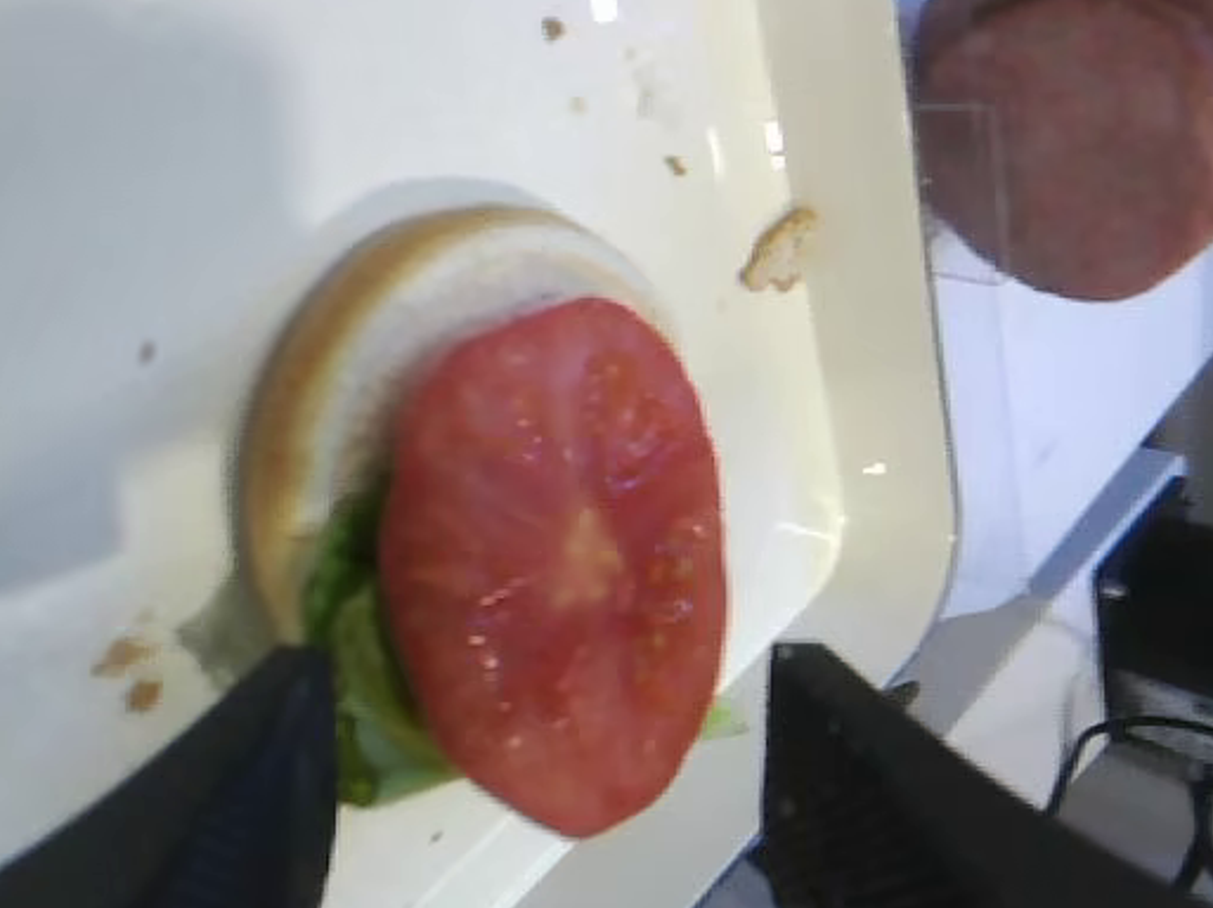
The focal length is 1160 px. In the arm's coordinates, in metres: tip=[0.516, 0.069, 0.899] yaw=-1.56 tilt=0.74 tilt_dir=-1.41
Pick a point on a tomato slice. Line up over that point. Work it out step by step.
Tomato slice: at (549, 535)
Where the gripper would land: (315, 601)
Offset right in the image ≈ 0.027 m
Offset up in the image ≈ 0.008 m
Image right, in the arm's axes = (cos(yaw), sin(yaw)) = (cos(-1.56), sin(-1.56)) = (0.011, -1.000)
Image up, in the arm's axes = (-sin(yaw), cos(yaw)) = (1.000, 0.011)
Move = offset right × image right + offset up × image up = 0.027 × (0.011, -1.000) + 0.008 × (1.000, 0.011) = (0.008, -0.027) m
Goal = tip + move = (0.516, 0.069) + (0.008, -0.027) = (0.524, 0.042) m
Length of the move = √(0.008² + (-0.027)²) = 0.028 m
Already lined up (within 0.02 m)? 0.028 ≥ 0.02, so no
